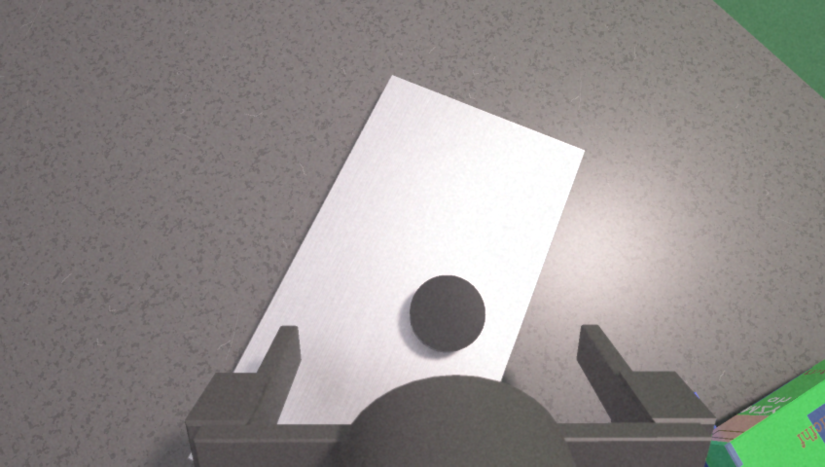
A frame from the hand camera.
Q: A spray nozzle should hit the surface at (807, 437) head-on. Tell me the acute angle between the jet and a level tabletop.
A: 81°
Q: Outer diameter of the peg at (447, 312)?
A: 3.2 cm
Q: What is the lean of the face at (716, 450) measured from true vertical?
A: 9°
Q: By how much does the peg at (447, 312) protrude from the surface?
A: 1.0 cm
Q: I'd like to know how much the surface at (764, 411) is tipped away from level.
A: 90°
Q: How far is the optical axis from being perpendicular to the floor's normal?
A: 73°
